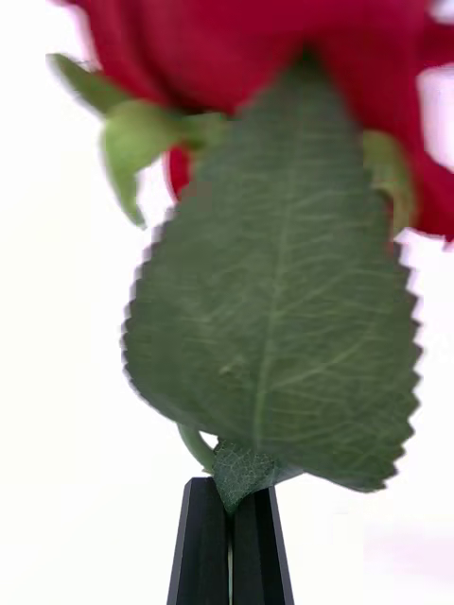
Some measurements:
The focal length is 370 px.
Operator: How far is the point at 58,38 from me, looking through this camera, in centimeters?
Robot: roughly 15.0 centimeters
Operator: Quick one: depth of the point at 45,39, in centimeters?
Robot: roughly 15.0 centimeters
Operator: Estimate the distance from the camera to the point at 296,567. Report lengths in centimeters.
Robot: roughly 16.5 centimeters
